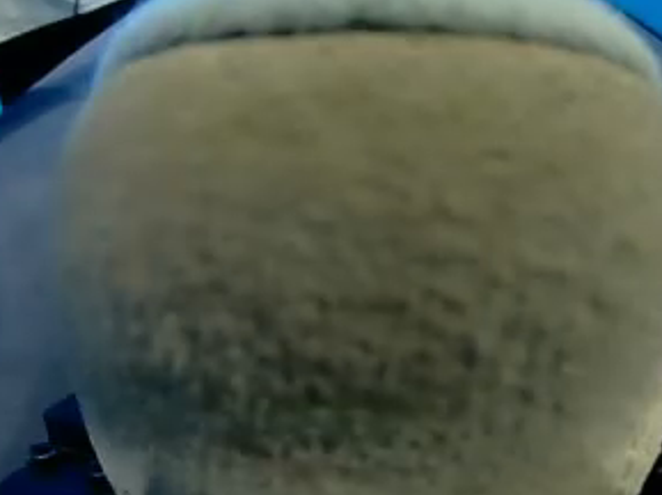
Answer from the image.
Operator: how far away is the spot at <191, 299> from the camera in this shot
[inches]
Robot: Around 1.8 in.
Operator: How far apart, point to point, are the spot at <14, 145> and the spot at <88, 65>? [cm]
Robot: 17.3 cm
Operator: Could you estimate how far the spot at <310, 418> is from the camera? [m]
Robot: The spot at <310, 418> sits about 0.046 m away.
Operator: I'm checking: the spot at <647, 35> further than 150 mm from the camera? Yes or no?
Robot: yes
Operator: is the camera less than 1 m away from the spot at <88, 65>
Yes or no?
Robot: yes
